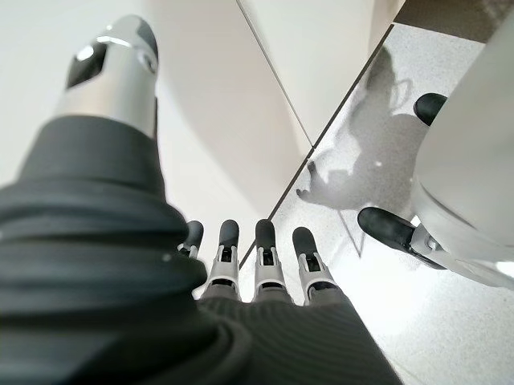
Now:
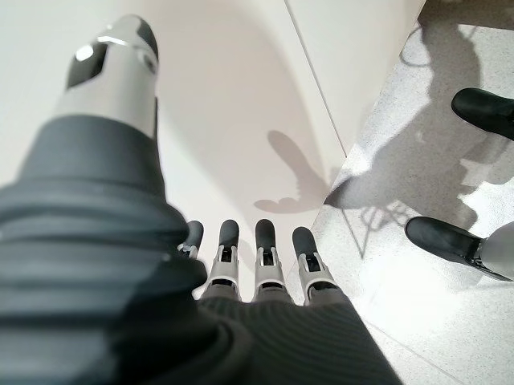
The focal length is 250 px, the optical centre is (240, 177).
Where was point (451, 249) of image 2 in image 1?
[393, 237]
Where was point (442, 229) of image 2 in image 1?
[387, 219]
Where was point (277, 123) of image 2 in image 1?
[233, 102]
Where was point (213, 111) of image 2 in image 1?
[164, 81]
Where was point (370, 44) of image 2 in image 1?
[336, 41]
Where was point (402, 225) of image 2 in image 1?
[356, 213]
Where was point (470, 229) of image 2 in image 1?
[411, 221]
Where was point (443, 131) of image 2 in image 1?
[403, 131]
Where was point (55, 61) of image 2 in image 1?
[13, 21]
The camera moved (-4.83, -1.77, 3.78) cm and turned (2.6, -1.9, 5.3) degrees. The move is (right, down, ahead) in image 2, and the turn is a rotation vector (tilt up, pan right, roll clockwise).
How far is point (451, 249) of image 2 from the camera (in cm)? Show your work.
In image 1: (393, 237)
Lens distortion: too large to triangulate
Estimated depth ≈ 50.1 cm
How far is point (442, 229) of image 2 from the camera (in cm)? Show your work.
In image 1: (387, 219)
Lens distortion: too large to triangulate
Estimated depth ≈ 52.0 cm
